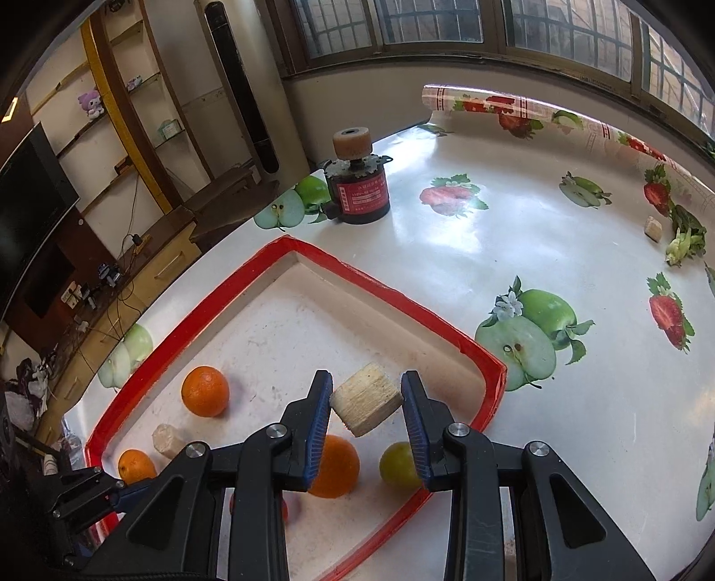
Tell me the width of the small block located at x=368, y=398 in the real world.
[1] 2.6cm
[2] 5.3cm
1
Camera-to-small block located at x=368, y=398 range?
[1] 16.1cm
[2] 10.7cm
2
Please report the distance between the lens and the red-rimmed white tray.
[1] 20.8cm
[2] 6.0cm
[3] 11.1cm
1
